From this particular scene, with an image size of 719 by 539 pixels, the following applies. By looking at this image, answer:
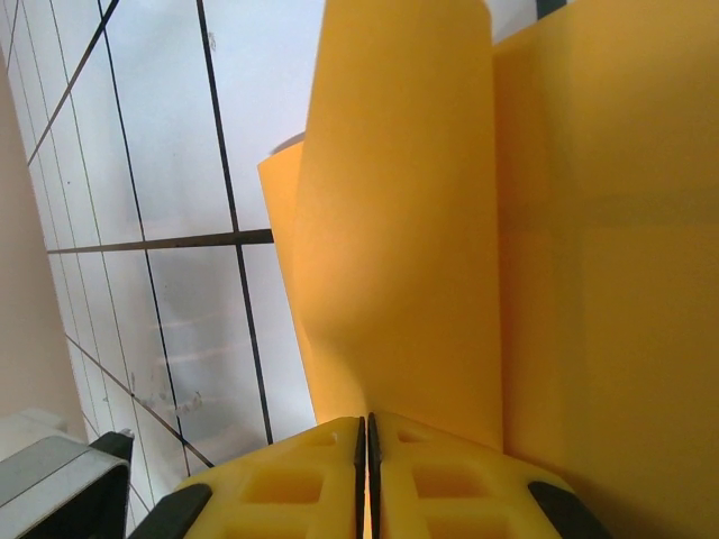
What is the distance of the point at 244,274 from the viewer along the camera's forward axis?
0.136 metres

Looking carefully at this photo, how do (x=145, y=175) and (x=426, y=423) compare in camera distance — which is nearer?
(x=426, y=423)

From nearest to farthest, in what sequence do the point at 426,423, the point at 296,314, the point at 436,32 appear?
1. the point at 436,32
2. the point at 426,423
3. the point at 296,314

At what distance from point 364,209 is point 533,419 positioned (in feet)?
0.146

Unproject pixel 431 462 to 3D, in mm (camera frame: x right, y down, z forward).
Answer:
(12, 30, 70)

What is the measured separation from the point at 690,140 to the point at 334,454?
6.4 cm

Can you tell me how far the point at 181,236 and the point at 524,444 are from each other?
0.474 ft

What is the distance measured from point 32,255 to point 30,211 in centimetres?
5.3

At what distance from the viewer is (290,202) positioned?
10.5cm

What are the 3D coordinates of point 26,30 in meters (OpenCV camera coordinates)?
(-0.262, -0.191, 0.346)

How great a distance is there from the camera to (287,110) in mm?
103

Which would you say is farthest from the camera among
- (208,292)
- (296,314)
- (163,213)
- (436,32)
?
(163,213)

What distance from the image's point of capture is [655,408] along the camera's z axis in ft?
0.182

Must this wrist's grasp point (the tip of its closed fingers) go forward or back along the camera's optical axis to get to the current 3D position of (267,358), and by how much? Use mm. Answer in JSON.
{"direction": "forward", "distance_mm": 42}

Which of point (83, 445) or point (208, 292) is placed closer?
point (83, 445)

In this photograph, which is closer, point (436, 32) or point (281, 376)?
point (436, 32)

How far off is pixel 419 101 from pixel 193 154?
0.104m

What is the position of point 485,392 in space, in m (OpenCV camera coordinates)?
(0.021, 0.020, 0.074)

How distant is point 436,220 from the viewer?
71 millimetres

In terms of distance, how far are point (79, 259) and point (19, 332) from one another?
0.866 ft

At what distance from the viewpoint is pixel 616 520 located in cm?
6.2

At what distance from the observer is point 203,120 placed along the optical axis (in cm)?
13.8

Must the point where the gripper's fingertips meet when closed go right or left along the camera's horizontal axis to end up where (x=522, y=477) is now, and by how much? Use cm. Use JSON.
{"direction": "right", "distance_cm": 2.2}

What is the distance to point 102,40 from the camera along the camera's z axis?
0.662ft

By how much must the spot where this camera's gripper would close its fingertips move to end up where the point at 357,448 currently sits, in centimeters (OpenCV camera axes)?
(-0.2, -0.5, -1.9)

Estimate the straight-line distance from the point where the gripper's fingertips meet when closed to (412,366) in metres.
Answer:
0.022

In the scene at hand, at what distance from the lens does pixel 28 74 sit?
0.382 metres
